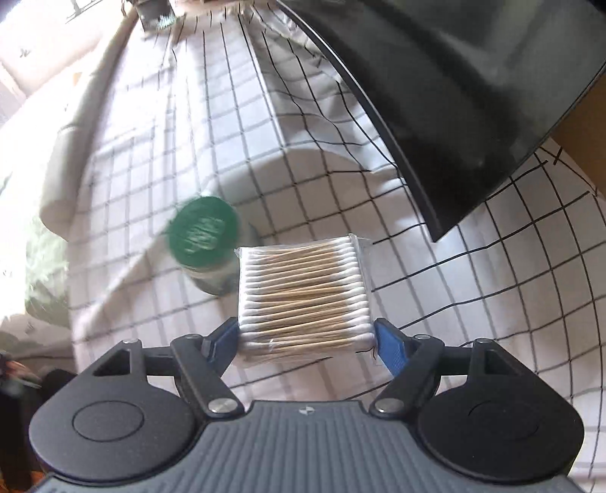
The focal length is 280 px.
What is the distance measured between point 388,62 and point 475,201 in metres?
0.144

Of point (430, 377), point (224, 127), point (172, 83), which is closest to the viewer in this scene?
point (430, 377)

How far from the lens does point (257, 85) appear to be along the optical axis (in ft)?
1.119

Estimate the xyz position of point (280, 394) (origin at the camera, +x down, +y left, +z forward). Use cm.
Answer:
(14.2, 3.0, 27.0)

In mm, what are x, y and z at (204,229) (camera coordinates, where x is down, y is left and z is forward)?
(-25, 93, 238)

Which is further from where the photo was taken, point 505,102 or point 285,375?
point 285,375

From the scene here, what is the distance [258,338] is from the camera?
0.120m

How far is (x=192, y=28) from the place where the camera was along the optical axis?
0.508 metres

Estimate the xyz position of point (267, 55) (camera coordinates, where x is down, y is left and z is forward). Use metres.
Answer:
(-0.330, 0.067, 0.373)

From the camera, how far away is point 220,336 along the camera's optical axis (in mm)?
105

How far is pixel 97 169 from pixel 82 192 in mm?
49

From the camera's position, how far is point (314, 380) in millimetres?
274

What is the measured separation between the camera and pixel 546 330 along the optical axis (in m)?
0.201

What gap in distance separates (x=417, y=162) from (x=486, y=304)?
6.31 inches

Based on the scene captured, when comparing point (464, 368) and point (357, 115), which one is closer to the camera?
point (464, 368)

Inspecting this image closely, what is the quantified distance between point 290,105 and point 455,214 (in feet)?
0.842

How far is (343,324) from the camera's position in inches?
4.83

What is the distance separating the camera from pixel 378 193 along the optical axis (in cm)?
31.4

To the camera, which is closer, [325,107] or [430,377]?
[430,377]

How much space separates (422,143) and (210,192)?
24.2 centimetres

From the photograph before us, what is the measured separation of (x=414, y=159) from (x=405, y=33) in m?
0.110

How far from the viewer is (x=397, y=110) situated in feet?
0.709

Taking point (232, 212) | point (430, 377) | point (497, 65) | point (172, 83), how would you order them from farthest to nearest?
point (172, 83)
point (232, 212)
point (497, 65)
point (430, 377)
